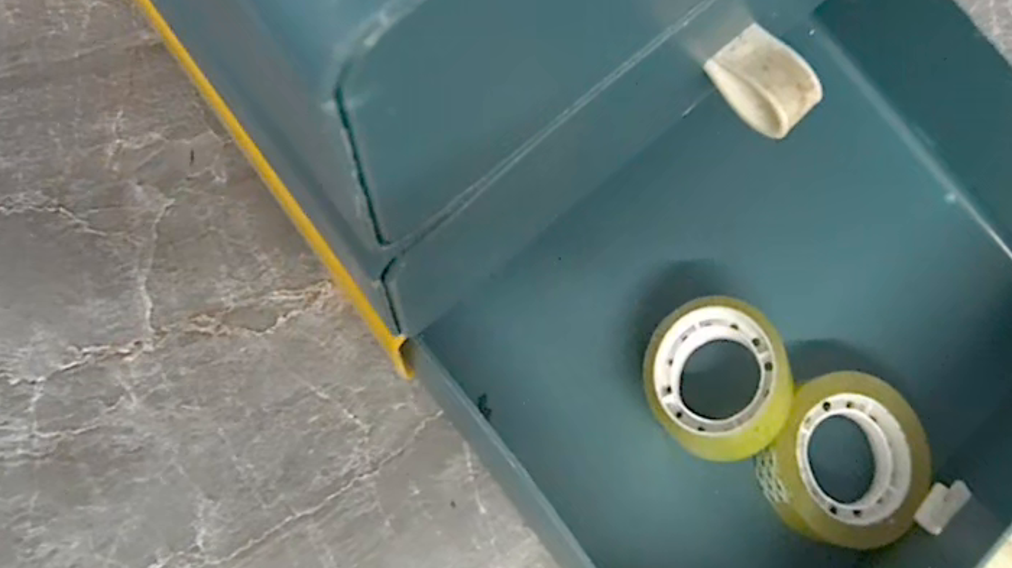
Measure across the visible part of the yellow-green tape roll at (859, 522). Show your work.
True size ≈ 4.8 cm
Edge pixels: (812, 536), (888, 385)
Size in pixels = √((888 - 812)² + (536 - 385)²) = 169 px
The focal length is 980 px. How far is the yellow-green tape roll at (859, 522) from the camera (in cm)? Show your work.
Distance from the camera = focal length × true size / size in pixels = 980 × 4.8 / 169 = 27.8 cm
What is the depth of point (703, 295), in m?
0.32
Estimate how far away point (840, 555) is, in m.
0.30
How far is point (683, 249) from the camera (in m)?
0.32
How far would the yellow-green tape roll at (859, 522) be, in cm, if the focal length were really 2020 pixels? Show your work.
Distance from the camera = focal length × true size / size in pixels = 2020 × 4.8 / 169 = 57.4 cm
